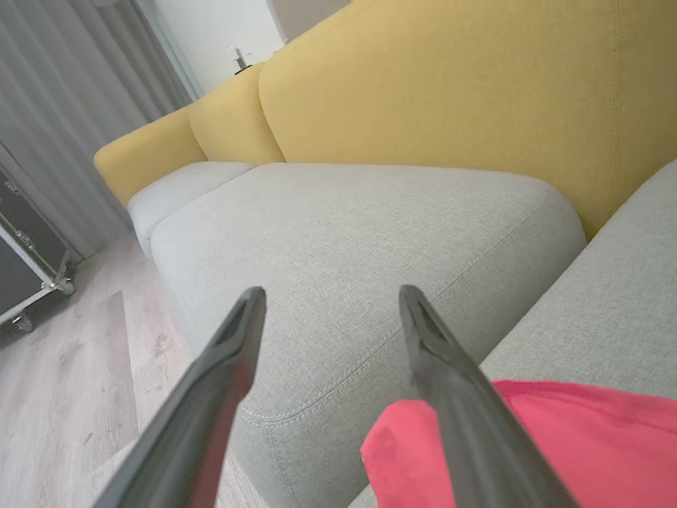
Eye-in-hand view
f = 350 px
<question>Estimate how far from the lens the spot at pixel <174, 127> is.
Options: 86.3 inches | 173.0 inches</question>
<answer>86.3 inches</answer>
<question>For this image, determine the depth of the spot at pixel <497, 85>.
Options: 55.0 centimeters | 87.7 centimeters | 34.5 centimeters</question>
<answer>55.0 centimeters</answer>
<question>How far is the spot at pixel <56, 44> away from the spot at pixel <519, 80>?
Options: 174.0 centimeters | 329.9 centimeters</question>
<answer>329.9 centimeters</answer>
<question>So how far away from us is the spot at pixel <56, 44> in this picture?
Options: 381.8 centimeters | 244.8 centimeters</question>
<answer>244.8 centimeters</answer>
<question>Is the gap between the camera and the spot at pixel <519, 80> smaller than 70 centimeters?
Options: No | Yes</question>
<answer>Yes</answer>
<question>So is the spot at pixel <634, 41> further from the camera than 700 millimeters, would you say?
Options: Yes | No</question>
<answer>No</answer>
